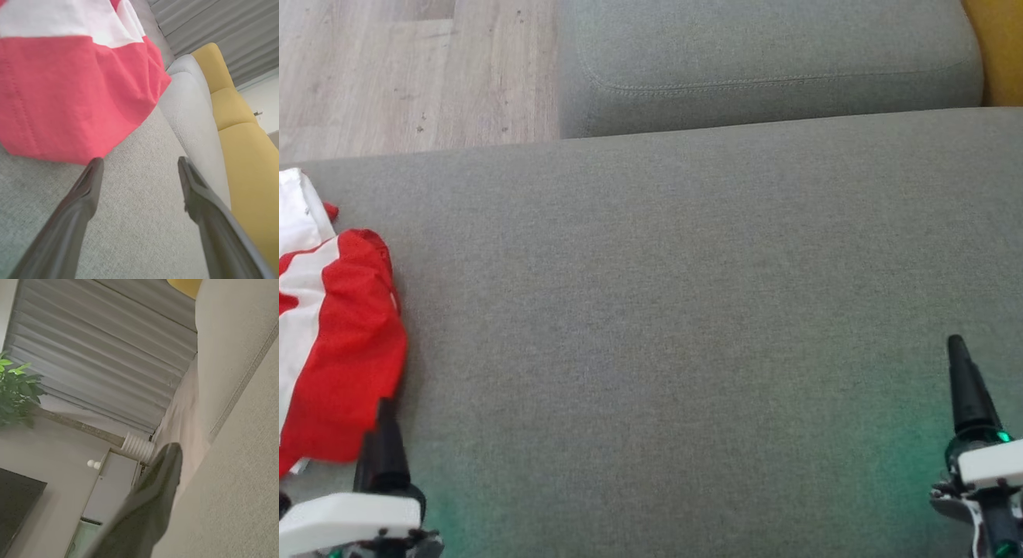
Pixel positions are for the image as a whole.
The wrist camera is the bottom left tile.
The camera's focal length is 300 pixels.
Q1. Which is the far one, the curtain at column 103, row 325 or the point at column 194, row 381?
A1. The curtain at column 103, row 325

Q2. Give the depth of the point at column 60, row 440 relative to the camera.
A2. Around 3.77 m

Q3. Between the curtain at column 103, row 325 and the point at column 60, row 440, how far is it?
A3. Around 1.44 m

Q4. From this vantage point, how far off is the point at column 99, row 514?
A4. Around 2.66 m

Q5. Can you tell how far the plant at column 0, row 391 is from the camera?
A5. Around 3.55 m

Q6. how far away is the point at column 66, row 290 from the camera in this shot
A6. Around 3.78 m

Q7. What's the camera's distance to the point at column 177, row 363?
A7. Around 3.95 m

